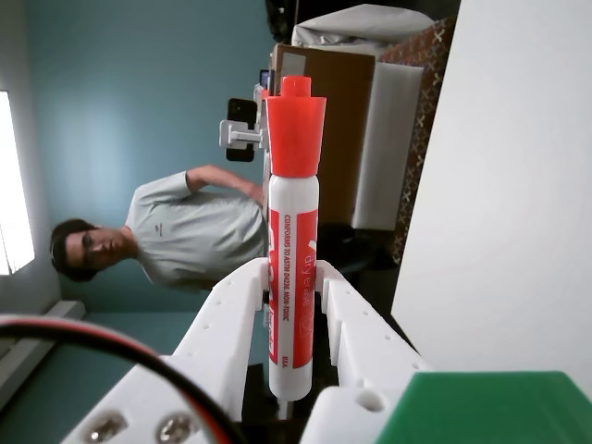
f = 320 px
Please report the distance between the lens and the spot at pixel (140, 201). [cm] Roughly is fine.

126 cm

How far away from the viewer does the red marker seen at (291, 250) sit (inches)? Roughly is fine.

5 in

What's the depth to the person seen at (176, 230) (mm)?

1246 mm

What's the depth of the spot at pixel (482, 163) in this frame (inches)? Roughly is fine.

14 in

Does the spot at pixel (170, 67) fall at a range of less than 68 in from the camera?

no

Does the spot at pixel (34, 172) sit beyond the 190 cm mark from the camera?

yes

